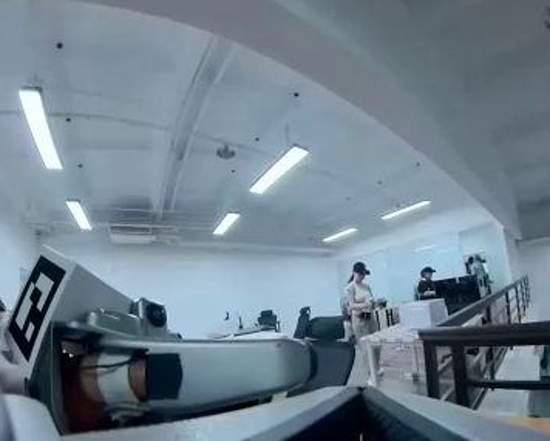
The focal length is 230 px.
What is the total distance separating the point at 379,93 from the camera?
99.6cm

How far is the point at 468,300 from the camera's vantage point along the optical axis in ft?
7.726

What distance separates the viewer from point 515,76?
1713 mm

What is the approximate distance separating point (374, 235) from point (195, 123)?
15.500ft

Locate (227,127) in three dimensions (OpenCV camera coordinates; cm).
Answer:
(-66.3, -123.3, 328.3)

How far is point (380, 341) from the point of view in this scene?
1.766m

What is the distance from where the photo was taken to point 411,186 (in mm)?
4635

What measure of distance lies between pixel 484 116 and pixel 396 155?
159.1cm

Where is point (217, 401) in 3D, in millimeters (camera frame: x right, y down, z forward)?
(-32, 77, 90)

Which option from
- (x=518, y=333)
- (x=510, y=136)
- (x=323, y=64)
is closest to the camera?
(x=518, y=333)

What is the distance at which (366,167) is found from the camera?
4.163m

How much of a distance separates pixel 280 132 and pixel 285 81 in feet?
2.922

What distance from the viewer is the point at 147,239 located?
16.083 ft

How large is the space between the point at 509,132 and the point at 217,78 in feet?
13.783

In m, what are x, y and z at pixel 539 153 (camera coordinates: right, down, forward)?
(4.700, -1.636, 2.561)

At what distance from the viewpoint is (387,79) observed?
0.933 meters

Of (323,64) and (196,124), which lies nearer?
(323,64)

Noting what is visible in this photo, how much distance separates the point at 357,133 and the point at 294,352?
3.704 m

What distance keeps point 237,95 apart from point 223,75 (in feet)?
1.630

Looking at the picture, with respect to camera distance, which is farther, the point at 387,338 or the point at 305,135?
the point at 305,135

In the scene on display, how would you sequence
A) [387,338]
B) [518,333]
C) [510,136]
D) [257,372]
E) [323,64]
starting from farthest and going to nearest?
[510,136], [387,338], [323,64], [518,333], [257,372]

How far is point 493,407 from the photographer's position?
793 millimetres

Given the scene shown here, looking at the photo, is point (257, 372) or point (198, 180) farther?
point (198, 180)
